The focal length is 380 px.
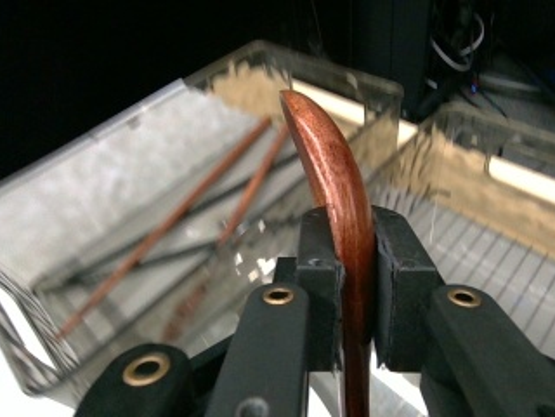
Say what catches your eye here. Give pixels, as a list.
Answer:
- brown wooden spoon [333, 174]

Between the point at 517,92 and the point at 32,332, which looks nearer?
the point at 32,332

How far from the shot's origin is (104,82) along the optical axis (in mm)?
520

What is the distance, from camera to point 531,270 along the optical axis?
0.223 metres

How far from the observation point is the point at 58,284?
11.34 inches

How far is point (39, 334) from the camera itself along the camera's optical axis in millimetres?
227

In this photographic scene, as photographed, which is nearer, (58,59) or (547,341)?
(547,341)

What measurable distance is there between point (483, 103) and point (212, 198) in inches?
56.08

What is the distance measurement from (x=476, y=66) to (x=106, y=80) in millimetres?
1366

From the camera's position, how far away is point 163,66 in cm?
57.9

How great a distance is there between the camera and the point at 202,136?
0.342 meters

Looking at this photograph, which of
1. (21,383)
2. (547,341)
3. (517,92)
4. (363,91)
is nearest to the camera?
(21,383)

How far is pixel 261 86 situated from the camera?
0.363 m

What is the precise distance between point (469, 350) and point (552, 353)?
19.2 cm

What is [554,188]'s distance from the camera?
0.704 ft

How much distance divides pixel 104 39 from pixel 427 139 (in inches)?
17.32

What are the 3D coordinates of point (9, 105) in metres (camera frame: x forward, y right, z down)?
(0.462, -0.307, -0.119)

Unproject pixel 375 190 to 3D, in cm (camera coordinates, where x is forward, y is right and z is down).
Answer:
(21.4, 5.7, -1.1)
